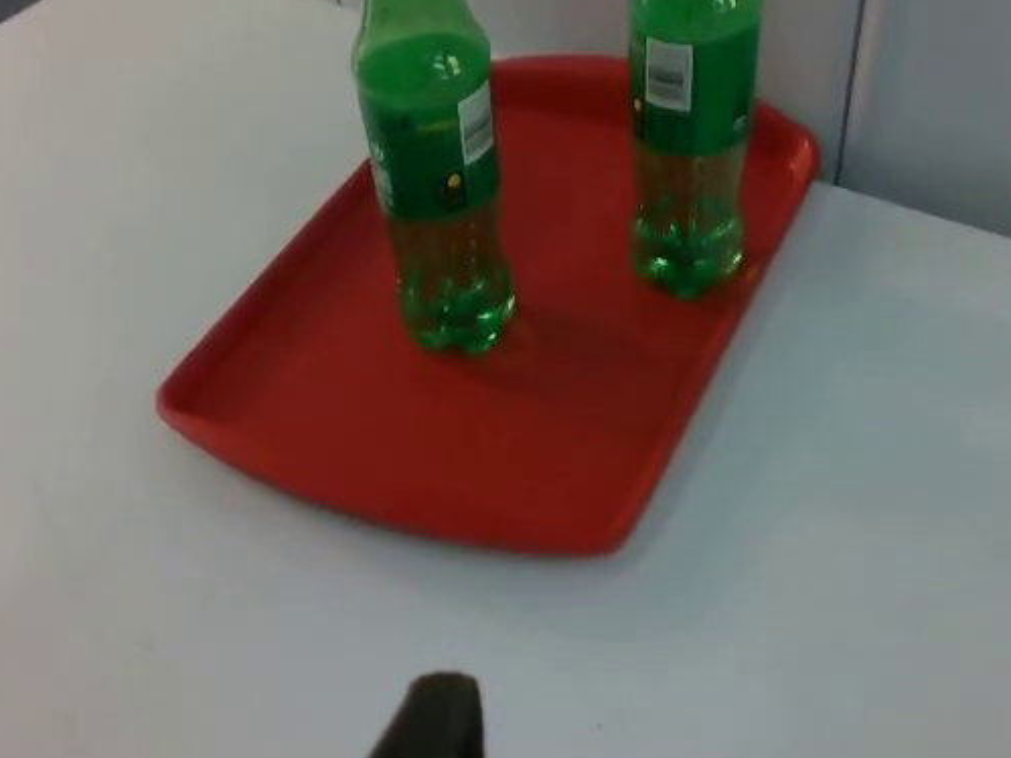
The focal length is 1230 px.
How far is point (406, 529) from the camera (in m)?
0.57
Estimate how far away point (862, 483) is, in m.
0.57
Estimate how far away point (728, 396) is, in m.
0.61
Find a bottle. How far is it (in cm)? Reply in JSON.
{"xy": [420, 49], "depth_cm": 51.6}
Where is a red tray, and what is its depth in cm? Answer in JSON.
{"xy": [535, 444], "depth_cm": 59.9}
